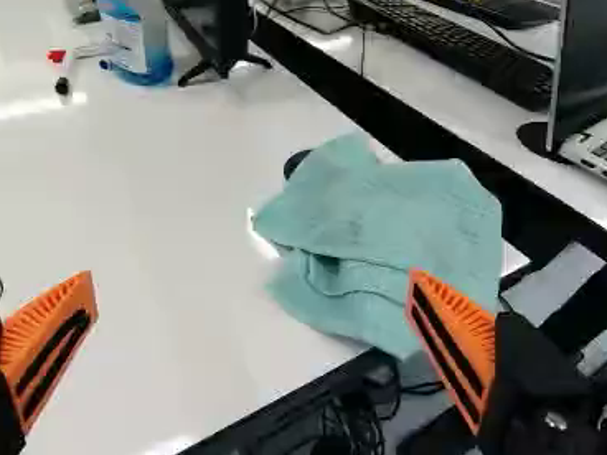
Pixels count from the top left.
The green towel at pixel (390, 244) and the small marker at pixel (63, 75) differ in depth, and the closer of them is the green towel.
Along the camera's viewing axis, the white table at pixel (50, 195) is 0.379 meters out.
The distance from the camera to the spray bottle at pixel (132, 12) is 0.472 meters.
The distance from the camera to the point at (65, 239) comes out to 0.342 meters.
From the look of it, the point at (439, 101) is 0.572 meters from the camera.
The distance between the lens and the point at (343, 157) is 0.390 meters.
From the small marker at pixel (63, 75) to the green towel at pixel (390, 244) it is 0.534 meters.
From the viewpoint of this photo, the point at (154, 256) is 0.344 meters away.
